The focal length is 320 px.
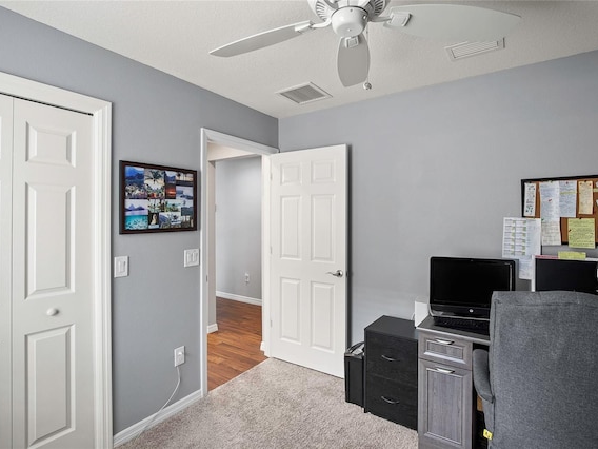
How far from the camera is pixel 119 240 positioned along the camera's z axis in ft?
7.08

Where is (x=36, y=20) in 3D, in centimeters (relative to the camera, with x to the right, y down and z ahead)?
(-142, -111, 179)

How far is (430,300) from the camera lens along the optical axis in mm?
2320

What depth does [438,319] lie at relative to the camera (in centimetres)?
219

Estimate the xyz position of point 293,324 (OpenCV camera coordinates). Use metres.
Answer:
(-0.05, 1.00, 3.26)

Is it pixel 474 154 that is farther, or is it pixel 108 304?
pixel 474 154

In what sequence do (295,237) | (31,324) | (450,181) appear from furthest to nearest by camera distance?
(295,237)
(450,181)
(31,324)

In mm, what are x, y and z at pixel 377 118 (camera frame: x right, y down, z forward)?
(711, -954, 2890)

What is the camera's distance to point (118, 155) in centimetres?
215

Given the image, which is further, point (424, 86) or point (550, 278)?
point (424, 86)

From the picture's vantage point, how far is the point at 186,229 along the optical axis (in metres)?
2.57

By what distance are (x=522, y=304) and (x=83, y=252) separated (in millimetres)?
2342

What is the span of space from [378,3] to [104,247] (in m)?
2.00

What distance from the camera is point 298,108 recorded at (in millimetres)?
3163

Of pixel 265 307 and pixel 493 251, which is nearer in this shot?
pixel 493 251

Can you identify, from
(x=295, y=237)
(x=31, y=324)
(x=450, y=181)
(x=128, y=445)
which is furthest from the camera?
(x=295, y=237)

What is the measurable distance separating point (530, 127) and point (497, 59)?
1.72 feet

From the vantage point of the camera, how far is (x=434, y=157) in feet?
8.62

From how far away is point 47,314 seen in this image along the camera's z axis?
1862 mm

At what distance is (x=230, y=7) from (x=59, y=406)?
2.41 m

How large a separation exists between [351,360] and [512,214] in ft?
5.43

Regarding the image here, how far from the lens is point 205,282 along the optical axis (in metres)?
2.72

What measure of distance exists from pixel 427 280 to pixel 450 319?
1.66 ft
